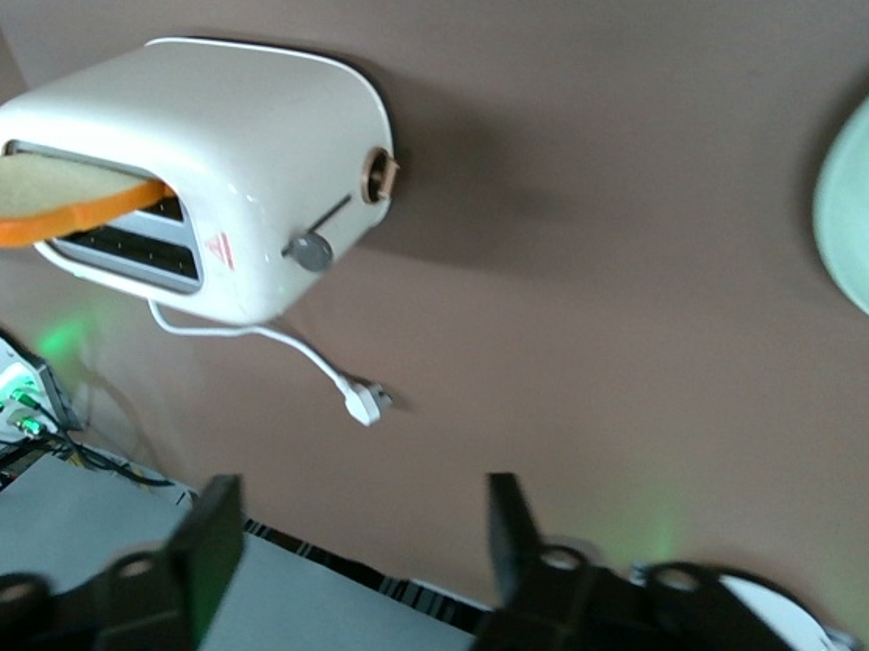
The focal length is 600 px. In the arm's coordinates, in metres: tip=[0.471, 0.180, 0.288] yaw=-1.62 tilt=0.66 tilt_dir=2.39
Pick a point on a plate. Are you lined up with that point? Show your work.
Plate: at (857, 230)
Going straight down, the gripper lands at: (601, 112)
Gap right in the image ≈ 0.149 m
Gap up in the image ≈ -0.042 m
Image right, in the arm's axes = (cos(yaw), sin(yaw)) = (cos(-1.62), sin(-1.62)) = (-0.049, -0.999)
Image up, in the arm's axes = (-sin(yaw), cos(yaw)) = (0.999, -0.049)
Move = gap right · image right + gap up · image up = 0.149 · (-0.049, -0.999) + (-0.042) · (0.999, -0.049) = (-0.049, -0.147) m
Target = tip + move = (0.471, 0.180) + (-0.049, -0.147) = (0.422, 0.033) m
Distance to move = √((-0.049)² + (-0.147)²) = 0.155 m
Lined up (within 0.02 m)? 0.155 ≥ 0.02, so no
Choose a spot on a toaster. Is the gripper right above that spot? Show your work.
Toaster: at (260, 136)
Going straight down, the gripper lands at: (601, 112)
Gap right in the image ≈ -0.159 m
Gap up in the image ≈ 0.008 m, after correcting for the viewing angle (in raw pixels, the point is below the landing spot)
Image right, in the arm's axes = (cos(yaw), sin(yaw)) = (cos(-1.62), sin(-1.62)) = (-0.049, -0.999)
Image up, in the arm's axes = (-sin(yaw), cos(yaw)) = (0.999, -0.049)
Move = gap right · image right + gap up · image up = -0.159 · (-0.049, -0.999) + 0.008 · (0.999, -0.049) = (0.016, 0.158) m
Target = tip + move = (0.471, 0.180) + (0.016, 0.158) = (0.487, 0.338) m
Distance to move = √(0.016² + 0.158²) = 0.159 m
Lined up (within 0.02 m)? 0.159 ≥ 0.02, so no
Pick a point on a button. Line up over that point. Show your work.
Button: at (311, 250)
Going straight down, the gripper lands at: (601, 112)
Gap right in the image ≈ -0.119 m
Gap up in the image ≈ -0.044 m
Image right, in the arm's axes = (cos(yaw), sin(yaw)) = (cos(-1.62), sin(-1.62)) = (-0.049, -0.999)
Image up, in the arm's axes = (-sin(yaw), cos(yaw)) = (0.999, -0.049)
Move = gap right · image right + gap up · image up = -0.119 · (-0.049, -0.999) + (-0.044) · (0.999, -0.049) = (-0.038, 0.121) m
Target = tip + move = (0.471, 0.180) + (-0.038, 0.121) = (0.433, 0.301) m
Distance to move = √((-0.038)² + 0.121²) = 0.127 m
Lined up to begin with (within 0.02 m)? 0.127 ≥ 0.02, so no
